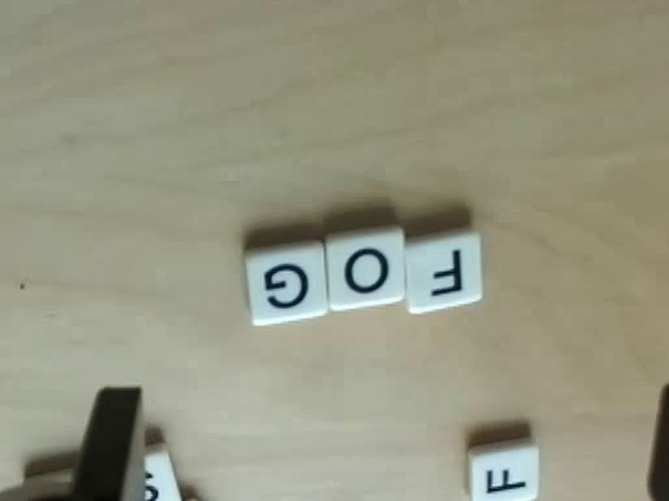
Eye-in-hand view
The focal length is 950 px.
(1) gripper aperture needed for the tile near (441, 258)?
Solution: 0.018 m.
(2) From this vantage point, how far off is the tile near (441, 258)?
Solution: 0.228 m.
